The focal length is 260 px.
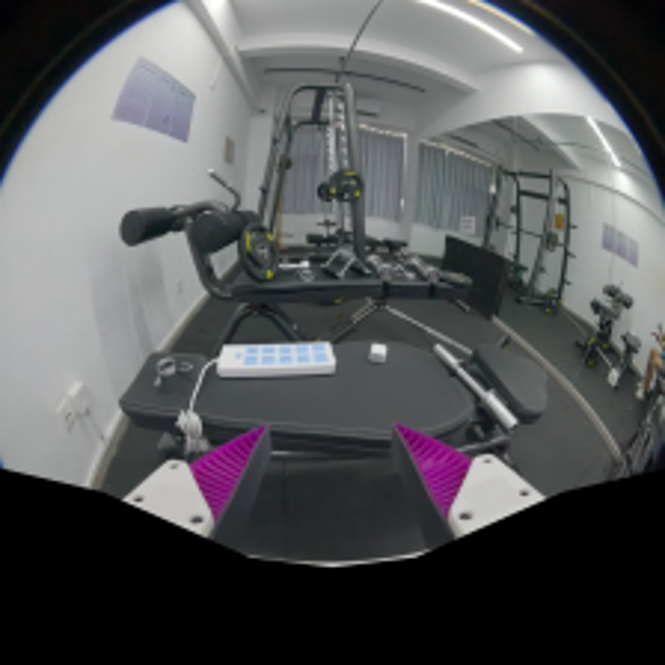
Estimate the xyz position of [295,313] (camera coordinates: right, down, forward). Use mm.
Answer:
(-323, -159, 2229)

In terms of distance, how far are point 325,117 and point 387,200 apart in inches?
79.13

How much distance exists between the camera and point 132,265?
40.16 inches

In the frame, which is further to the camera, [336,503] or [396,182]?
[396,182]

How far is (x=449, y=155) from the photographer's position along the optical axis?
12.770ft

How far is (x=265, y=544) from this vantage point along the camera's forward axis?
0.613m

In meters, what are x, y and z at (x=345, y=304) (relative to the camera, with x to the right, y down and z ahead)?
(0.122, -0.256, 2.429)

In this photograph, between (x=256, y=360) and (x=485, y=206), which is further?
(x=485, y=206)

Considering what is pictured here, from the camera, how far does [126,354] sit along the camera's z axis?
1.001 metres

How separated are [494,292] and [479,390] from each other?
2.130m

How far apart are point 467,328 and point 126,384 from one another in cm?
265.1

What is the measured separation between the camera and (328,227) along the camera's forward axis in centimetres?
353.3

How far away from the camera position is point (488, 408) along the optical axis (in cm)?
60.2

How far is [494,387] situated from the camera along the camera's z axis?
67.5 centimetres

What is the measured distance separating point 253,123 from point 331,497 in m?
4.573

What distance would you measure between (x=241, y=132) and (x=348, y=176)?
80.53 inches

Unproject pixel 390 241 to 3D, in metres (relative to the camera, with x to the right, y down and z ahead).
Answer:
(0.716, -1.114, 3.048)

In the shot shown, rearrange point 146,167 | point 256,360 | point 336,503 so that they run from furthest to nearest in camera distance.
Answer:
1. point 146,167
2. point 336,503
3. point 256,360

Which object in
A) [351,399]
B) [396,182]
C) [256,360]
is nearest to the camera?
[351,399]

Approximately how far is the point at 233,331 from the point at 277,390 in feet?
2.537

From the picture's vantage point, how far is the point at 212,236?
2.425 feet

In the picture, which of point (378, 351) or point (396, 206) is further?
point (396, 206)

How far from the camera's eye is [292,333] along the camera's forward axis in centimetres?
127.3
